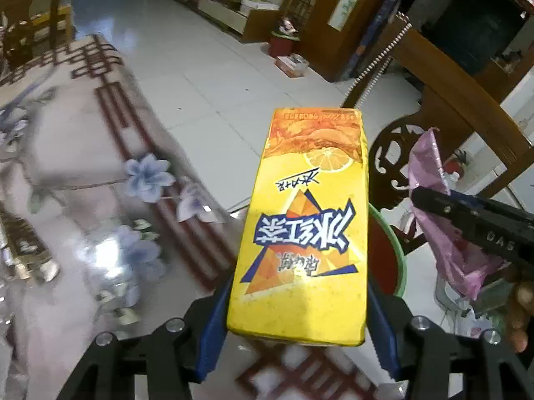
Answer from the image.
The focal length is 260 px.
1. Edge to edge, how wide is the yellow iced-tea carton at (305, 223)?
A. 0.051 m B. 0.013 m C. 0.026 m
A.
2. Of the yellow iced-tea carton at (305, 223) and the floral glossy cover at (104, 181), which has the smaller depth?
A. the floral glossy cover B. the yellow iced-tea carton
B.
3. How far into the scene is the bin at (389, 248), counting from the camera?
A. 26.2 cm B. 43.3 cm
B.
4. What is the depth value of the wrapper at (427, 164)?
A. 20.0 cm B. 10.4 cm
A.
